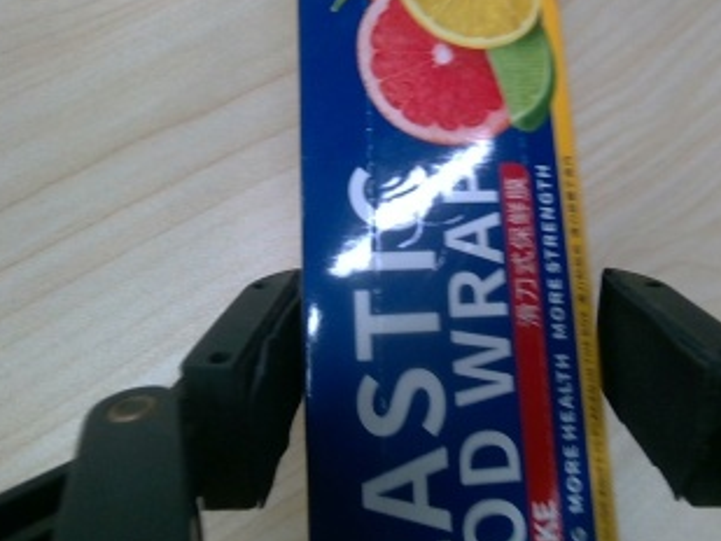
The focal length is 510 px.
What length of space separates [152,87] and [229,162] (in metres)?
0.029

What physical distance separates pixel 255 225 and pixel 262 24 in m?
0.058

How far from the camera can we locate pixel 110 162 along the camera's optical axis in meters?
0.137

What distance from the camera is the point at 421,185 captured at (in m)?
0.089

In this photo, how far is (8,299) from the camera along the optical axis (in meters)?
0.130

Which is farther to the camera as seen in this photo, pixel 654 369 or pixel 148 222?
pixel 148 222

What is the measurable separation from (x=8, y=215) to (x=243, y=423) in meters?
0.101

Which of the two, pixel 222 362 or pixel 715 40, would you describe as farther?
pixel 715 40

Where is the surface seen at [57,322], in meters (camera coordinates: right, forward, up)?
(-0.074, 0.129, -0.013)

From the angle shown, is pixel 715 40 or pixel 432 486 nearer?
pixel 432 486

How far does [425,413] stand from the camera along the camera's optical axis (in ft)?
0.239

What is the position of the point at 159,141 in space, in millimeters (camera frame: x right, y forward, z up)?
(-53, 139, 34)

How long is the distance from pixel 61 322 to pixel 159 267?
26mm

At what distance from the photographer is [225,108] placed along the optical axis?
0.464 feet

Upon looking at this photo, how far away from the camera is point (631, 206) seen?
14.6 centimetres

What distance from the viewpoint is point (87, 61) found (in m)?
0.141

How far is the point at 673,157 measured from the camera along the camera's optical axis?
0.150 metres

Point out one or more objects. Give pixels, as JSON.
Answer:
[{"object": "plastic food wrap box", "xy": [439, 283]}]
